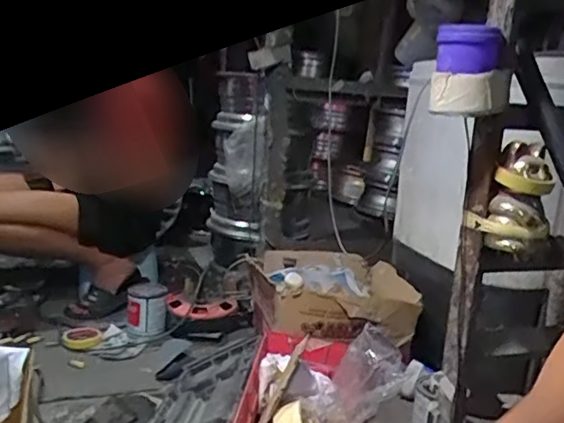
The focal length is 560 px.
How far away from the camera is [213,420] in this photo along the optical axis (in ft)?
3.15

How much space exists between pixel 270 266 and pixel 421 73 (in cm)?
64.4

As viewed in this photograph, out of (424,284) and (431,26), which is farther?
(431,26)

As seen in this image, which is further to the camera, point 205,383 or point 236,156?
point 236,156

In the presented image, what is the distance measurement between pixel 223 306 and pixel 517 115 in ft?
3.37

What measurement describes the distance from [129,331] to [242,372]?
523mm

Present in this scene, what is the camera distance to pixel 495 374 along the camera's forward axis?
121.3 cm

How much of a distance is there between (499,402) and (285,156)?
2.798 feet

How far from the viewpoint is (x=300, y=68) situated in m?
2.80

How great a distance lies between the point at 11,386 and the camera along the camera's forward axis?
40.94 inches

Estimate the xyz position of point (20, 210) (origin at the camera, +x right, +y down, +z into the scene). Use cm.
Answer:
(-70.2, -0.3, 150.8)

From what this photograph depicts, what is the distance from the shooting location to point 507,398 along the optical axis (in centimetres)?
121.0

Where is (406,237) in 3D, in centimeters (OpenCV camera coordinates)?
(31.9, 6.6, 144.5)

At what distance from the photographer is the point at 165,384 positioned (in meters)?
1.31

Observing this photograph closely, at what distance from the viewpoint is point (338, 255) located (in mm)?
1711

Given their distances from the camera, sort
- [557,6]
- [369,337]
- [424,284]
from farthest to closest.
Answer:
[557,6], [424,284], [369,337]

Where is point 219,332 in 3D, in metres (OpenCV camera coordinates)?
(-0.173, 0.334, 1.547)

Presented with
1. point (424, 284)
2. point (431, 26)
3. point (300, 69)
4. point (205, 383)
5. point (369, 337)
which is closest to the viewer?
point (369, 337)

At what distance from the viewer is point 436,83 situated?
2.348 ft

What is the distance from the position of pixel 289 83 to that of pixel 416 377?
2.857ft

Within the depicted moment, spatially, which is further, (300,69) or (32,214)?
(300,69)

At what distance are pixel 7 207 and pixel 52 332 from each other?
0.36m

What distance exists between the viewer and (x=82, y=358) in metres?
1.43
